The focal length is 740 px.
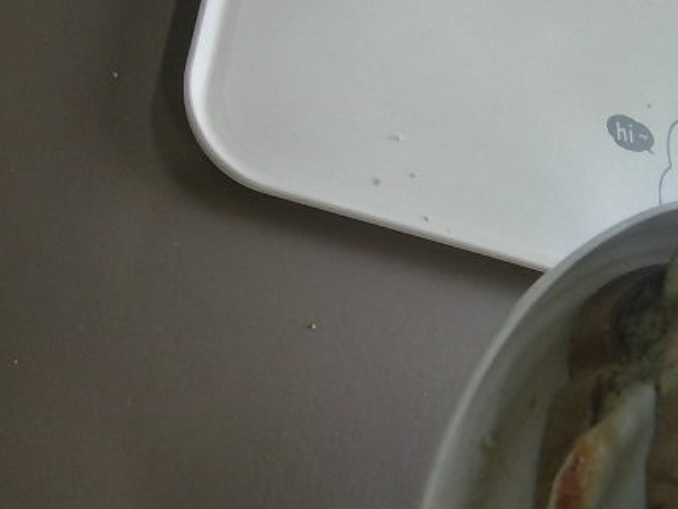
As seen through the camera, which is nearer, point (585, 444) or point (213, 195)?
point (585, 444)

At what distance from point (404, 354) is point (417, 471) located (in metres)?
0.042

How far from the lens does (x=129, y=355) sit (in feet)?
0.774

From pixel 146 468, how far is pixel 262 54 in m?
0.148

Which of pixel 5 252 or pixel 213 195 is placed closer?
pixel 5 252

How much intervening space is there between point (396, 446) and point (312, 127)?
0.121 metres

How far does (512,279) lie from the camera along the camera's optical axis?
30.1cm

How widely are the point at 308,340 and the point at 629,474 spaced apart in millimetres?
130

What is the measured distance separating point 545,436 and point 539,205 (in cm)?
14.7

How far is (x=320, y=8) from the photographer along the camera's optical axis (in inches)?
11.14

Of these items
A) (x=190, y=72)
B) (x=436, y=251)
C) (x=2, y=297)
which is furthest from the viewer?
(x=436, y=251)

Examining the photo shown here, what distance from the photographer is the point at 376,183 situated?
279 mm

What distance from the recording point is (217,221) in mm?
255

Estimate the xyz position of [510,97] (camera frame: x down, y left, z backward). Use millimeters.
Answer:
(-67, -74, -314)

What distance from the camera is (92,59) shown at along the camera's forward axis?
0.246 metres

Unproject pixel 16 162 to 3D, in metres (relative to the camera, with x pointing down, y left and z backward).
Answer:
(-0.029, 0.101, -0.232)

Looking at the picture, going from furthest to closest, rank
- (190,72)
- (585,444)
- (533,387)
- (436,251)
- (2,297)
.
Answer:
(436,251) > (190,72) > (2,297) > (533,387) > (585,444)

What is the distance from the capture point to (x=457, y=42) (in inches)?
12.09

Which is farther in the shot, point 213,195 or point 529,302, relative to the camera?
point 213,195

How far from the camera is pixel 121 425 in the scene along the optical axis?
232 mm

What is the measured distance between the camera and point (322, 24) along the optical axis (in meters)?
0.282

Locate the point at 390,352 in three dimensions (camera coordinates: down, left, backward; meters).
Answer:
(0.036, -0.019, -0.273)
